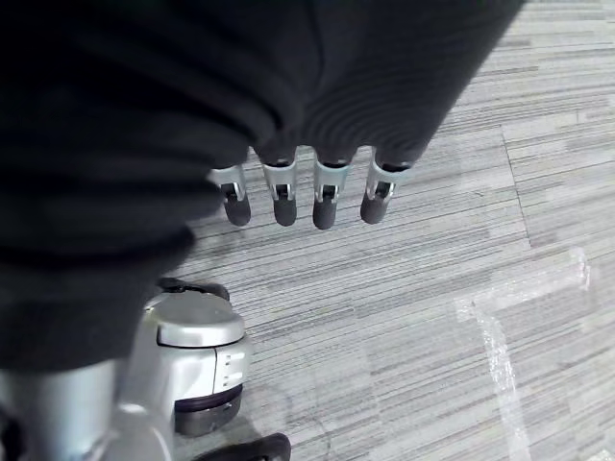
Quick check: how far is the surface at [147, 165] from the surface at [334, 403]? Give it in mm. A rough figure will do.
642
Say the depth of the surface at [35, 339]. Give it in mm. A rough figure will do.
120
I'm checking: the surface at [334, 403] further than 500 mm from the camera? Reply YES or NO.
YES.
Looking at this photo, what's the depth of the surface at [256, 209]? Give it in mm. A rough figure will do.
603
